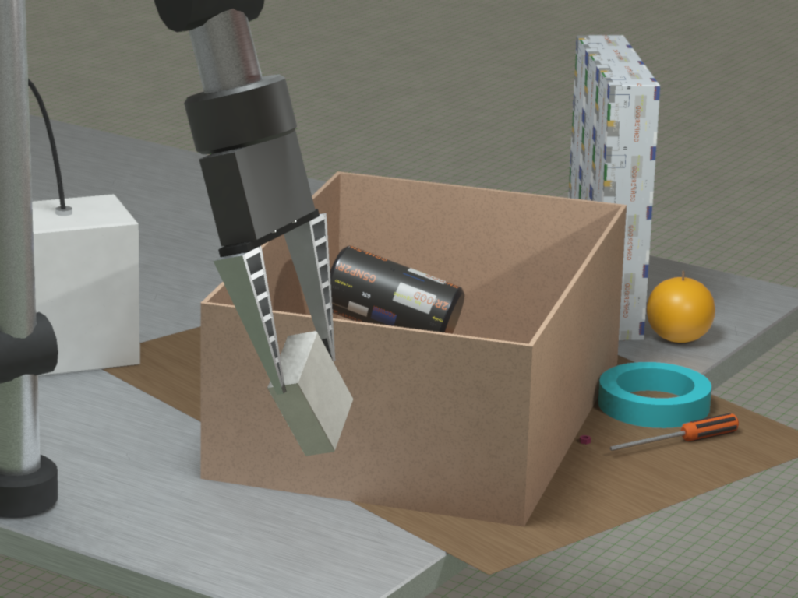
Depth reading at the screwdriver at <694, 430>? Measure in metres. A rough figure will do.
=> 2.4
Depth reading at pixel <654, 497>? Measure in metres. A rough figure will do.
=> 2.3
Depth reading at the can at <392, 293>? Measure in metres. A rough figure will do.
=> 2.4
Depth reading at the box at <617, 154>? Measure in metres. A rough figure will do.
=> 2.6
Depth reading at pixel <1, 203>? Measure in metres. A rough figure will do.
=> 2.2
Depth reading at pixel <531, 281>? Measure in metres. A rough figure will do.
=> 2.6
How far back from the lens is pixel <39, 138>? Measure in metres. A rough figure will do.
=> 3.3
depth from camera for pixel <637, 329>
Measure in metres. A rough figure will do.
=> 2.7
